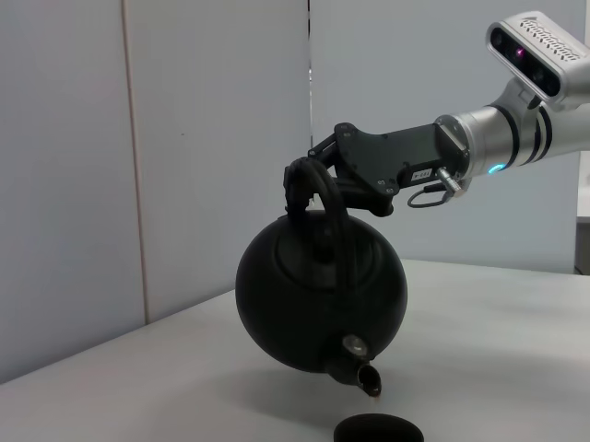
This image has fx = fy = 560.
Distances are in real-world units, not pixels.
[INFO] distance from the spot at (118, 78) to the spot at (366, 316): 38 cm
[INFO] d(the spot at (42, 98), the spot at (261, 157)): 36 cm
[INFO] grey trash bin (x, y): No grey trash bin in this image
[INFO] the grey panelled wall near (213, 138) depth (from camera): 71 cm
[INFO] the arched handle depth estimate: 35 cm
